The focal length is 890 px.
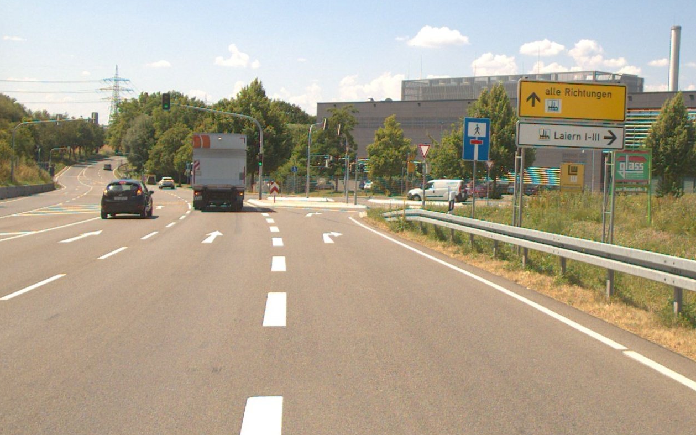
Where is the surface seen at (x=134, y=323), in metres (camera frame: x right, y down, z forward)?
(-2.31, 1.09, 9.85)

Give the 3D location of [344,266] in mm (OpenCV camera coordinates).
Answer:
(-52, 857, 16540)

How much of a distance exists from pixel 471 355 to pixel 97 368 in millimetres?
3223

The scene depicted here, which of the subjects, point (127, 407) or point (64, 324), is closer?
point (127, 407)

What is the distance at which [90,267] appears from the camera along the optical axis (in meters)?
16.1

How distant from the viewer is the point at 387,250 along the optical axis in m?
20.1

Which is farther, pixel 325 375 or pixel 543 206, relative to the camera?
pixel 543 206

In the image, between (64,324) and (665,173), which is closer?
(64,324)

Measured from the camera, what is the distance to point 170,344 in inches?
341

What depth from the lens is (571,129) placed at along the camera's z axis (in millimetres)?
17751

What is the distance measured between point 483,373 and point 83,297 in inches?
261

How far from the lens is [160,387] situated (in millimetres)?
6826

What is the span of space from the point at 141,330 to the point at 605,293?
608 cm

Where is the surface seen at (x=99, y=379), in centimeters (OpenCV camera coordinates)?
(-193, 120, 710)

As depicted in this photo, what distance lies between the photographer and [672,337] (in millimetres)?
8812

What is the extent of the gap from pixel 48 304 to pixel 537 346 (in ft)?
20.7

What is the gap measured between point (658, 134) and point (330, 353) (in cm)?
6774

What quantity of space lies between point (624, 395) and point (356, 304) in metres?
5.30

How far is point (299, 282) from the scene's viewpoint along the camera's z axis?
45.6 feet

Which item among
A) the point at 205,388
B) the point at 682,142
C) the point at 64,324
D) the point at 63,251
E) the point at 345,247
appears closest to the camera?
the point at 205,388

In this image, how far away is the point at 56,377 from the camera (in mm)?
7140

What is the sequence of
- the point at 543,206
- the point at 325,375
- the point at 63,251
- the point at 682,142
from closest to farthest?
the point at 325,375 < the point at 63,251 < the point at 543,206 < the point at 682,142

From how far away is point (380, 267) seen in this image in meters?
16.3
